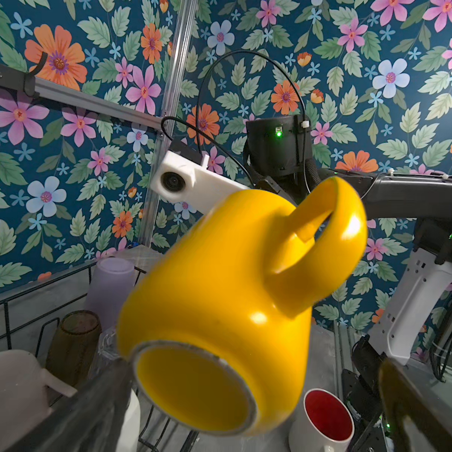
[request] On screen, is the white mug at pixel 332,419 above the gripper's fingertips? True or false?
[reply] False.
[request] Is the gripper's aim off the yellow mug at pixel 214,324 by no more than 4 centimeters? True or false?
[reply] True.
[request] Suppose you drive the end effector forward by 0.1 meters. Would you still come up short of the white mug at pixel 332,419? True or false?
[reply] True.
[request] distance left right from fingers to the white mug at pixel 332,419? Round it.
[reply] Right: 5 inches.
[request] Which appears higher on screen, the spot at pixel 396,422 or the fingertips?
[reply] The fingertips.
